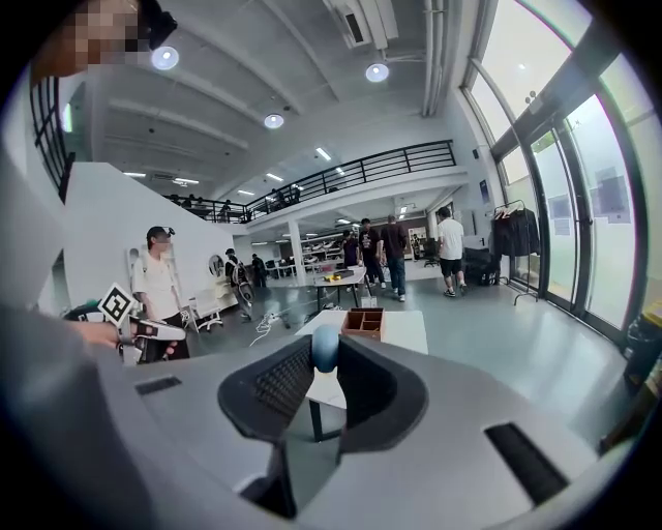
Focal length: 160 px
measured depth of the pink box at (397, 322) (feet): pink box not found
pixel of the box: (364, 324)
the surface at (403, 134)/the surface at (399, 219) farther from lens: surface at (399, 219)
